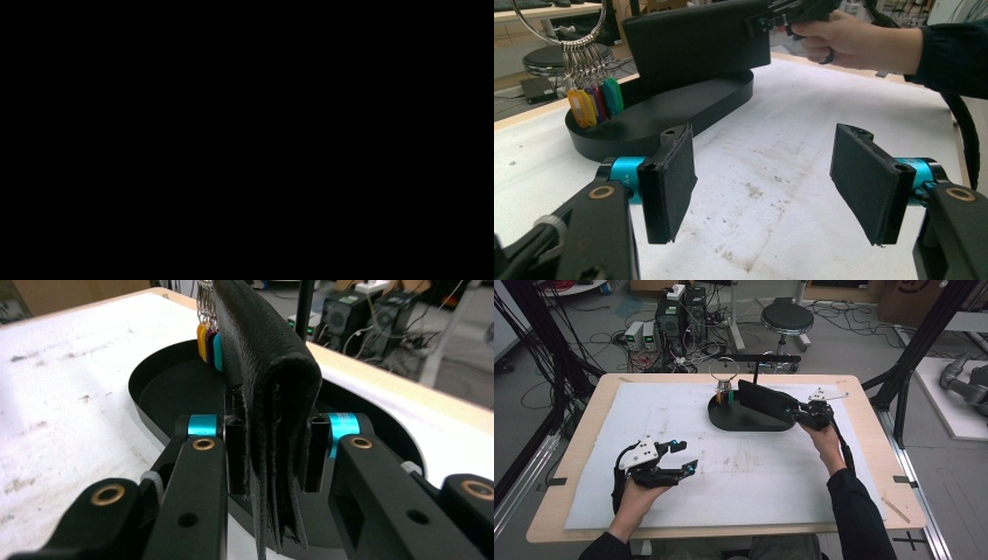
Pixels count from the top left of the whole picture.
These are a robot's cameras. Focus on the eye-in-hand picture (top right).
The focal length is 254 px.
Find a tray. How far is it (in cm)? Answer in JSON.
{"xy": [668, 116], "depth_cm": 35.8}
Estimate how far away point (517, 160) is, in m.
0.275
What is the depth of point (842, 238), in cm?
20.2
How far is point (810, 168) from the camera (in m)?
0.272
